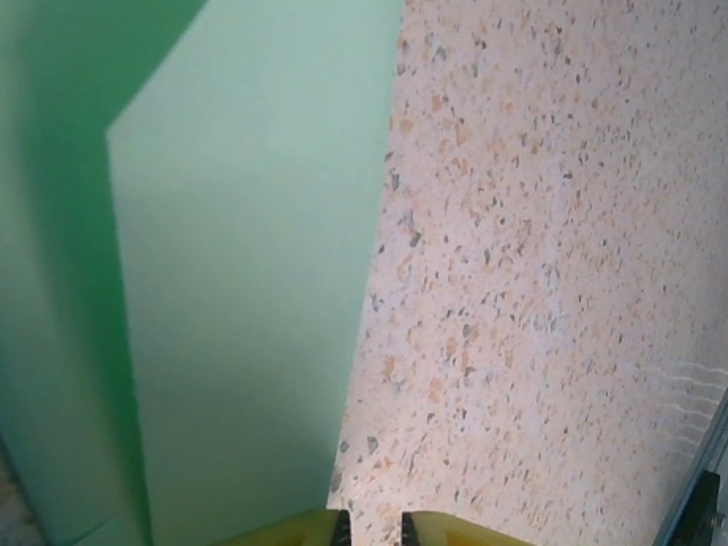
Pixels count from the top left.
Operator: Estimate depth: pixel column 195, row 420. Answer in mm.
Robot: 69
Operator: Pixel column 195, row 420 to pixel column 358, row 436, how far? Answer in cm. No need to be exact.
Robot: 4
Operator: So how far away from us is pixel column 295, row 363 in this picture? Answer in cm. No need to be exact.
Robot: 8
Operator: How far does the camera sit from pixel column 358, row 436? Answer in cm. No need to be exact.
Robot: 10
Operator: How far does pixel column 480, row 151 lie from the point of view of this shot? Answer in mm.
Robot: 120
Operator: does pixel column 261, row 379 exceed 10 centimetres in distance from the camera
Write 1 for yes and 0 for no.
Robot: 0
